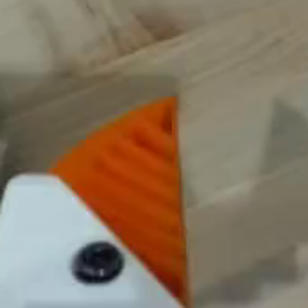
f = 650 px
Query: the camera and the point at [287, 192] more than 30in apart?
Result: no
Query: the camera and the point at [242, 58] more than 8in apart?
Result: yes
Query: the camera and the point at [246, 138] more than 21in apart?
Result: no
Query: the camera and the point at [253, 262] more than 8in apart?
Result: yes
Query: the camera and the point at [67, 69] more than 20in apart?
Result: no
Query: the camera and the point at [231, 181] more than 6.5in apart?
Result: yes
